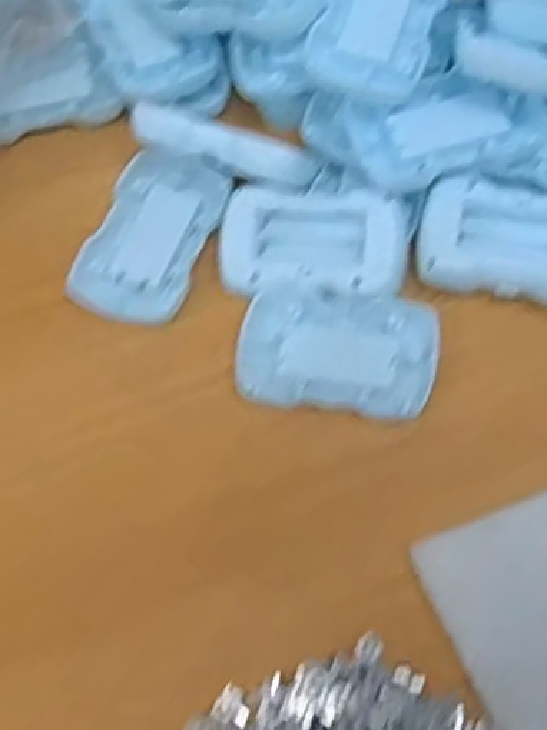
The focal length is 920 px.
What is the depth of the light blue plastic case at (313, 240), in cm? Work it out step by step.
Edge pixels: (218, 240), (408, 240)
True size: about 8.9 cm
Apparent size = 408 - 218 = 190 px
Distance from the camera = focal length * true size / apparent size = 920 * 8.9 / 190 = 43.1 cm
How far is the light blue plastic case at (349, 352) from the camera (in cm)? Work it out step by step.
Edge pixels: (238, 338), (438, 364)
True size: about 9.2 cm
Apparent size = sqrt((438 - 238)^2 + (364 - 338)^2) = 202 px
Distance from the camera = focal length * true size / apparent size = 920 * 9.2 / 202 = 41.9 cm
